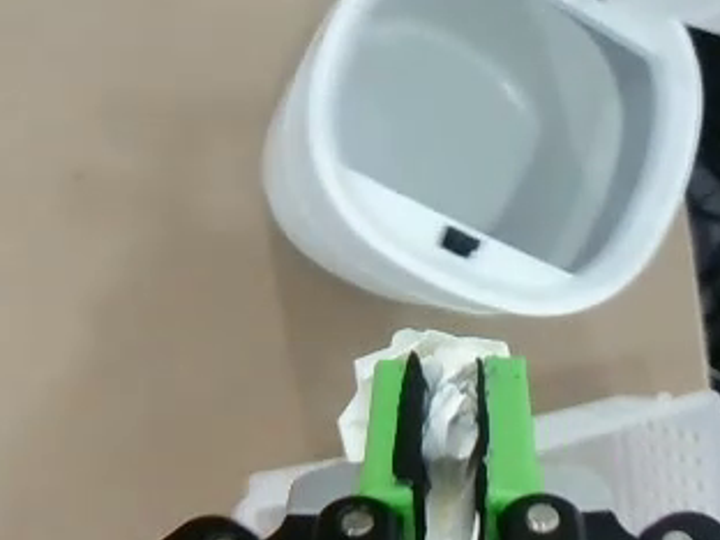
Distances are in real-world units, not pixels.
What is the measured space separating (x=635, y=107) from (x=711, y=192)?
4.040 ft

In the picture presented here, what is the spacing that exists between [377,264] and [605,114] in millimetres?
133

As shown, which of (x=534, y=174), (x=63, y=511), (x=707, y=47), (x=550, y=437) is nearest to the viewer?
(x=550, y=437)

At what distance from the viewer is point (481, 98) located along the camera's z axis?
397 millimetres

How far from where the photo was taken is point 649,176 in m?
0.282

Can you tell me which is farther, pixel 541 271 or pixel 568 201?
pixel 568 201

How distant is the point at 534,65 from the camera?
0.375 meters

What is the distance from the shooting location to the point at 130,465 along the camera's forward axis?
364 mm

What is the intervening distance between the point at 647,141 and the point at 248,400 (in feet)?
0.676

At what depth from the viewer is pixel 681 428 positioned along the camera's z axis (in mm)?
366

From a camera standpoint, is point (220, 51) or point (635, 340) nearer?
point (220, 51)

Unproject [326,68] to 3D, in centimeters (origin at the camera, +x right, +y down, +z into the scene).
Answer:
(-1.1, -6.0, 24.7)

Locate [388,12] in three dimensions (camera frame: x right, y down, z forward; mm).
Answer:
(12, -116, 367)

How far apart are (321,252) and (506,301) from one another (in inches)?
4.55

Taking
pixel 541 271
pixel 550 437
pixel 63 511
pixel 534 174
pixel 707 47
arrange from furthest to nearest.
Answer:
1. pixel 707 47
2. pixel 534 174
3. pixel 63 511
4. pixel 550 437
5. pixel 541 271

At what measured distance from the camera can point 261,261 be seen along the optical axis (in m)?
0.377

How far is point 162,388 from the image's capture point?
1.206 feet

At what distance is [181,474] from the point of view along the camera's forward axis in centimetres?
36.9

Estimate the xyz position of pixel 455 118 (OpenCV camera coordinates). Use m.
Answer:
(0.045, -0.072, 0.393)

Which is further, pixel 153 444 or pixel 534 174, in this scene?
pixel 534 174

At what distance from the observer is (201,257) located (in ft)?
1.219

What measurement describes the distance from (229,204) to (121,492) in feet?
0.460

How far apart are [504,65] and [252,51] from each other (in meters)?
0.121
